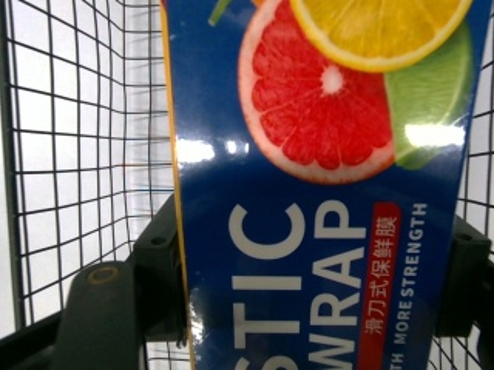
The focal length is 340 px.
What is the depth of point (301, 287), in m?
0.060
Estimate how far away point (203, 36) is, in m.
0.049
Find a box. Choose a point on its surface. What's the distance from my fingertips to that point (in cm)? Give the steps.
Where the fingertips would meet: at (294, 210), depth ≈ 11.2 cm
Box: at (320, 141), depth ≈ 5.3 cm
Ahead = object depth − fingertip depth = 5.3 − 11.2 = -5.9 cm
Right of the fingertips ≈ -0.1 cm
Down from the fingertips ≈ -1.5 cm
Straight-line distance = √(ahead² + right² + down²) = √((-5.9)² + (-0.1)² + (-1.5)²) = 6.1 cm
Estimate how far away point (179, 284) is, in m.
0.066
